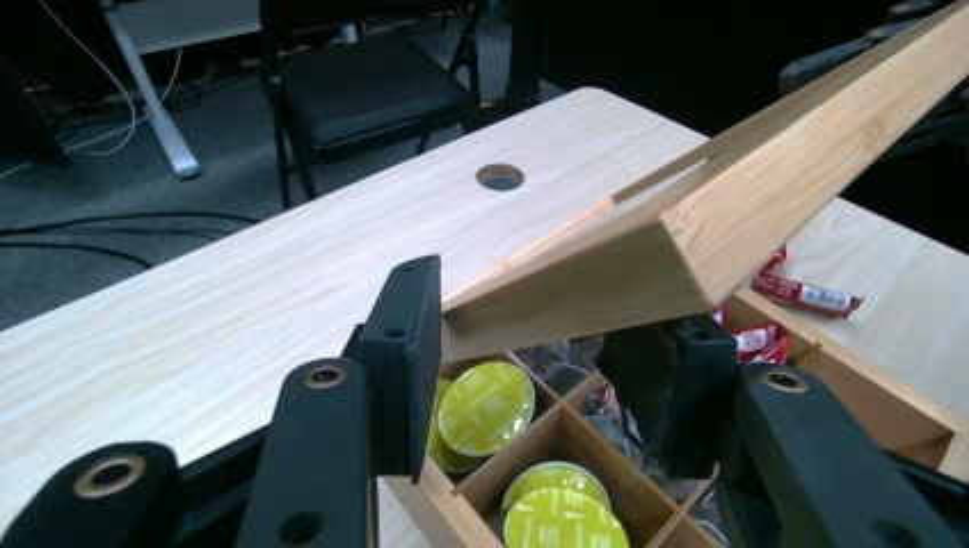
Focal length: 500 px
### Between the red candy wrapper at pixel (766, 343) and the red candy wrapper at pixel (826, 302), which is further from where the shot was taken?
the red candy wrapper at pixel (826, 302)

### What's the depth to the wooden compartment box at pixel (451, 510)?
approx. 8.3 inches

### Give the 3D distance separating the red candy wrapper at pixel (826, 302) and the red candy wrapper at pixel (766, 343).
approx. 5.3 inches

